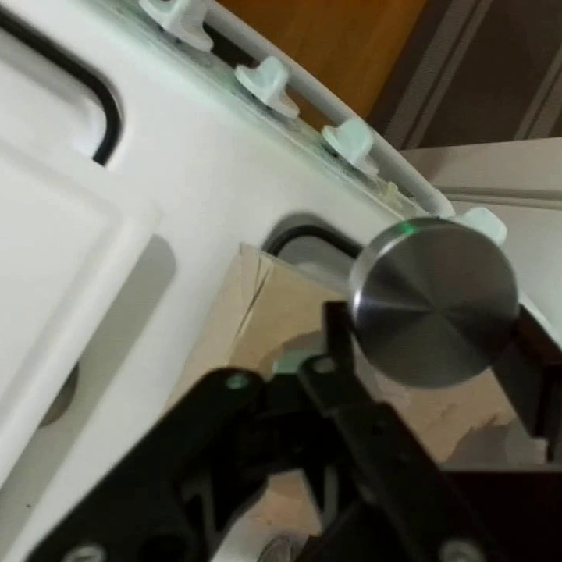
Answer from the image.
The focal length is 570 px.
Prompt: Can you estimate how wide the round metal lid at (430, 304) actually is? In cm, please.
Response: About 4.4 cm.

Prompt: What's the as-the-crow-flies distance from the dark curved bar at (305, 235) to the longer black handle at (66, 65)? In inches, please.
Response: About 6.1 in.

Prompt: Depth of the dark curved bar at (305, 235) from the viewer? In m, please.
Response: About 0.347 m.

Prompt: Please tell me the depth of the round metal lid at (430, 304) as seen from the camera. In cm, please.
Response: About 15.0 cm.

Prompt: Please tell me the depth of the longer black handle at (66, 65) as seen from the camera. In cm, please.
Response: About 29.2 cm.

